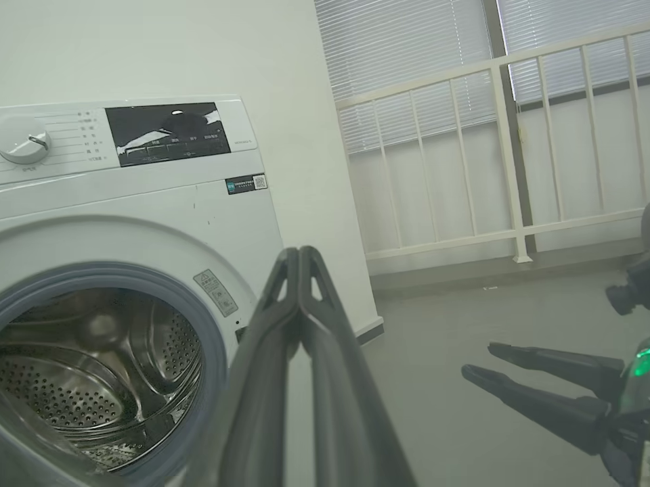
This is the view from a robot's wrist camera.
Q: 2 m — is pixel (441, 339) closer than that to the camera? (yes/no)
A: Yes.
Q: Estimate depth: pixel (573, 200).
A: 1.955 m.
